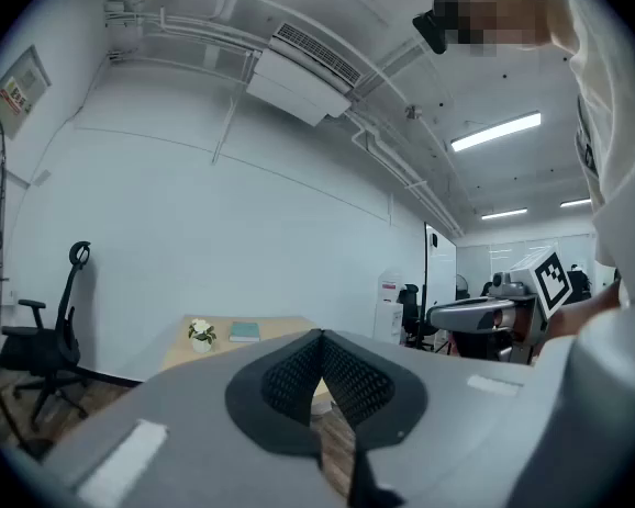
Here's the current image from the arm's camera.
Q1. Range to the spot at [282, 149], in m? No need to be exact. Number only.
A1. 1.6

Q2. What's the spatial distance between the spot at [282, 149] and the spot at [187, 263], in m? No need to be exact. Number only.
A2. 1.4

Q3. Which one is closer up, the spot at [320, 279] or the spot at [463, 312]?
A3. spot at [463, 312]

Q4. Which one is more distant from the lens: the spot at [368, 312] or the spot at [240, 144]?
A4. spot at [368, 312]

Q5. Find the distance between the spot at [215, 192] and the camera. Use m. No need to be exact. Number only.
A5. 1.2

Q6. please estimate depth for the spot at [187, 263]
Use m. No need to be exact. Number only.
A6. 1.1

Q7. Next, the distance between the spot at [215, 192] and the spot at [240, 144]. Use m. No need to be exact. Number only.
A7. 0.6

